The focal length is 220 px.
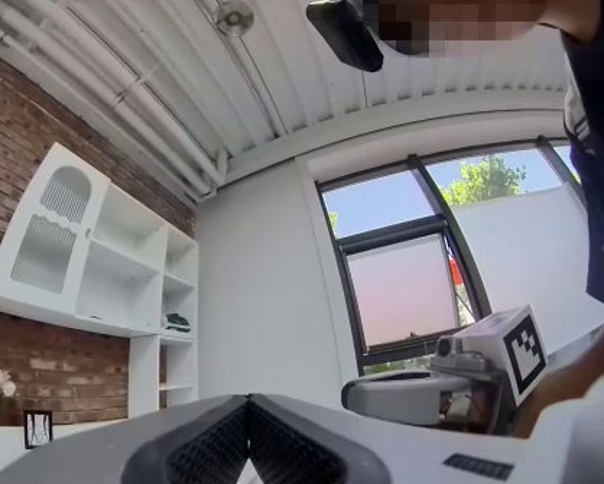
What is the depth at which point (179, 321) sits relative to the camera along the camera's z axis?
1.008 metres

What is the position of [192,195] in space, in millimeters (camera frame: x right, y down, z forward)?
(-979, -459, 1850)

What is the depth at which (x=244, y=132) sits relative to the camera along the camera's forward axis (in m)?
1.955

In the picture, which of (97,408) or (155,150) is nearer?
(97,408)

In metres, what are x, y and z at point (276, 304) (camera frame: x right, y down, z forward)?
(-0.158, 0.406, 1.383)

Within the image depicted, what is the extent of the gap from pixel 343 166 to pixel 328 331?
1514mm

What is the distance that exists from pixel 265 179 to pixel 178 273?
3.839 feet

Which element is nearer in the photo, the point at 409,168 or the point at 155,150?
the point at 155,150

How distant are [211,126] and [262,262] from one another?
131.4 cm

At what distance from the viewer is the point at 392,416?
13.3cm

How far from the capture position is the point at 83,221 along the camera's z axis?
0.596 meters

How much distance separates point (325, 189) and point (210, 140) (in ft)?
3.919

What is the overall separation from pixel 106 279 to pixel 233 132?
168.5cm

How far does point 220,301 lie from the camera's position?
147.7 cm

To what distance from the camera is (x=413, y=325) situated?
4.874 feet

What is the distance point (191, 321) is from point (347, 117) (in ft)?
6.989

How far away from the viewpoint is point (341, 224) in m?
1.966

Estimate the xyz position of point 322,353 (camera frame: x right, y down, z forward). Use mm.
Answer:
(143, 635, 1177)

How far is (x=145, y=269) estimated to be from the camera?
92.1 cm

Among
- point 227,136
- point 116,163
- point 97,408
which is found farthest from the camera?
point 227,136

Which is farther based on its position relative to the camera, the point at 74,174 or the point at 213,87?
the point at 213,87

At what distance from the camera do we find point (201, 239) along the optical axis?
1839 millimetres

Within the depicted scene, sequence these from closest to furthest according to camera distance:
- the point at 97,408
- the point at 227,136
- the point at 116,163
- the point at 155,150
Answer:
1. the point at 97,408
2. the point at 116,163
3. the point at 155,150
4. the point at 227,136
